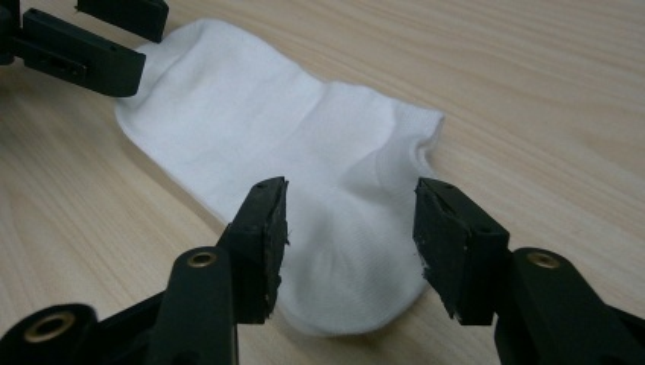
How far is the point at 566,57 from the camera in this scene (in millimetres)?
161

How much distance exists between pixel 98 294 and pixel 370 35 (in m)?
0.176

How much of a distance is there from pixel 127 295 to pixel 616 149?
0.656 feet

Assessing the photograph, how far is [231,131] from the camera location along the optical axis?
15.0 cm

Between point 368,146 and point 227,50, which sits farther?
point 227,50

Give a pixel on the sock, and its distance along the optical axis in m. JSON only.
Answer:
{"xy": [305, 152], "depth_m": 0.128}

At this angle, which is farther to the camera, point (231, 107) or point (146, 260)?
point (231, 107)

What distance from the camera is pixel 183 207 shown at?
139mm

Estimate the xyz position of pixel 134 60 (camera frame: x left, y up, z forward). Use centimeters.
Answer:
(7.9, 5.1, 13.8)

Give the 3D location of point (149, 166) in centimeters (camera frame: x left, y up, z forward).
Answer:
(7.9, 0.7, 15.2)

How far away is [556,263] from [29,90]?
0.256 meters

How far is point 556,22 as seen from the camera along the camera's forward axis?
174 millimetres

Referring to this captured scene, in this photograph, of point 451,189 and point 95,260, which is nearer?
point 451,189

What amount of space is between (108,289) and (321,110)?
0.361ft

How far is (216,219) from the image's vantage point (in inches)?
5.24

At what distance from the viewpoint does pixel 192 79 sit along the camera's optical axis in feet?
0.536

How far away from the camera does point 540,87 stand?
153 millimetres

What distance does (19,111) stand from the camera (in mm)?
181
